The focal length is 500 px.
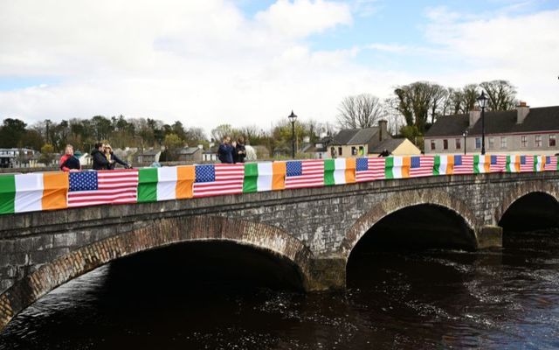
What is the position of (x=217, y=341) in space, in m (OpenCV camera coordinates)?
(-1.41, 3.81, 11.48)

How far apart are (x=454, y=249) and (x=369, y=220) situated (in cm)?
709

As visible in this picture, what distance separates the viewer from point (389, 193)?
1661 cm

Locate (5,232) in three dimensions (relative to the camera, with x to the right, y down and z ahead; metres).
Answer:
(-4.60, 0.96, 8.41)

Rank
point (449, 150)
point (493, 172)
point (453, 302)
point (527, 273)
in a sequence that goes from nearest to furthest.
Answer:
point (453, 302) < point (527, 273) < point (493, 172) < point (449, 150)

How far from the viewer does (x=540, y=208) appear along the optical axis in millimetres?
27594

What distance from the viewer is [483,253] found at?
65.9 feet

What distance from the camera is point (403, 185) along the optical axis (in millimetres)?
17031

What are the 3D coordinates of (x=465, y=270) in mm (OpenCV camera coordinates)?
(6547, 3358, 17594)

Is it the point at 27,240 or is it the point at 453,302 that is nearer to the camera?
the point at 27,240

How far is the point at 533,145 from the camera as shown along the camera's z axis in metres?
55.6

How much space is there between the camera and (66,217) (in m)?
9.13

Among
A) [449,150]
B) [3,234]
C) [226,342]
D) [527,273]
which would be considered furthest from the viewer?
[449,150]

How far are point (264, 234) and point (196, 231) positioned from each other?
208 centimetres

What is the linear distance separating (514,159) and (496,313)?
36.3ft

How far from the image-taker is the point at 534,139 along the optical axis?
55.4m

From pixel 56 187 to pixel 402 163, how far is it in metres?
11.3

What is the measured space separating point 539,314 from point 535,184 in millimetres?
12229

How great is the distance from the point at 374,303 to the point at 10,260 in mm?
9369

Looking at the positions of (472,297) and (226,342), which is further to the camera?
(472,297)

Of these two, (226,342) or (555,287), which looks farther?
(555,287)

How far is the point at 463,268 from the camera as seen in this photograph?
1795 centimetres

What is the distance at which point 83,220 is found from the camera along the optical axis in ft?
30.8
